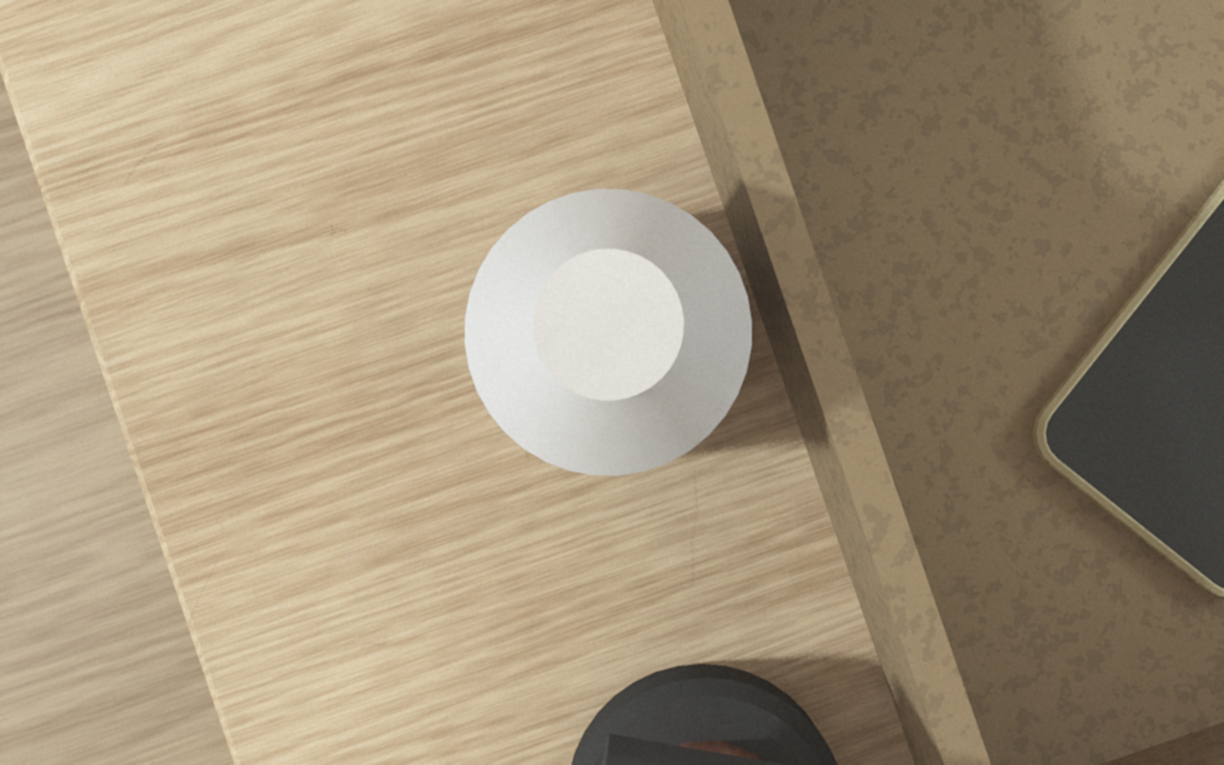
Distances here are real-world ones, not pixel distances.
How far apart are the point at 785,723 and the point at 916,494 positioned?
0.074 m

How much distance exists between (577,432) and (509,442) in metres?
0.111

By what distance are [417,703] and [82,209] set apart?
16.0cm

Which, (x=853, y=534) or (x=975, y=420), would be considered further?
(x=975, y=420)

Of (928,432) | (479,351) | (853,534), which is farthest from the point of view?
(928,432)

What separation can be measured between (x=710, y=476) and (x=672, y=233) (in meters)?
0.120

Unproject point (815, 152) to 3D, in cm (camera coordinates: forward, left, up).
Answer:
(52.7, -5.4, 6.1)

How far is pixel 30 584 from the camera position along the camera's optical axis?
113.4cm

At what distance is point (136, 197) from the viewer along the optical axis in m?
0.530

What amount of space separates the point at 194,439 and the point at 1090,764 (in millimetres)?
254

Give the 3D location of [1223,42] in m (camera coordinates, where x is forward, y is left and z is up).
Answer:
(0.527, -0.163, 0.091)

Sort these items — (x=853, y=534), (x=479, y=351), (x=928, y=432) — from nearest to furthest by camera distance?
(x=479, y=351) → (x=853, y=534) → (x=928, y=432)

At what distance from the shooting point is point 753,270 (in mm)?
507

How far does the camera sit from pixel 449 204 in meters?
0.530

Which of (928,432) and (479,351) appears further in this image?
(928,432)

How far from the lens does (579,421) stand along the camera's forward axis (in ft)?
1.366

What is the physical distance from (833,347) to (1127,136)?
12.7cm

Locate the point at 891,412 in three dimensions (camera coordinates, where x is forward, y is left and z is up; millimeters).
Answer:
(526, -74, -8)

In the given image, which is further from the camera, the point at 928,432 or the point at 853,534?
the point at 928,432

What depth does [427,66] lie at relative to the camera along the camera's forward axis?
0.530 meters

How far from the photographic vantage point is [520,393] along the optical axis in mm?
421

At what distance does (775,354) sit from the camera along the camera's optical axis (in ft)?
1.725

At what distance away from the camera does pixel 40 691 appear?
3.718 feet
